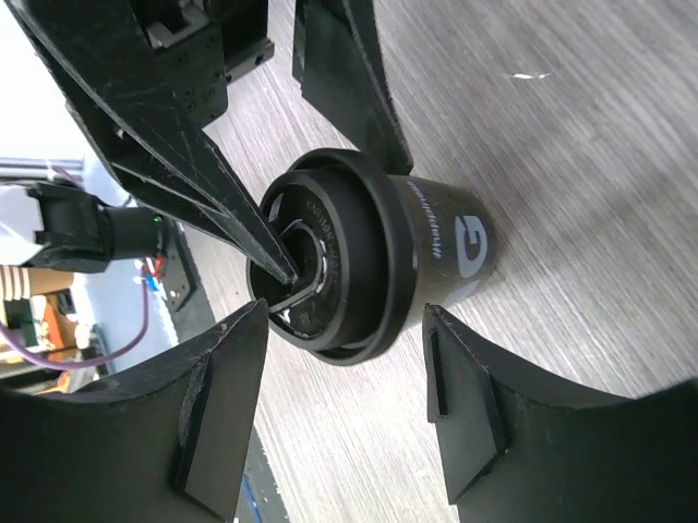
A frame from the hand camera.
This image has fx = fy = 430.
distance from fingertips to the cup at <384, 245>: 3 centimeters
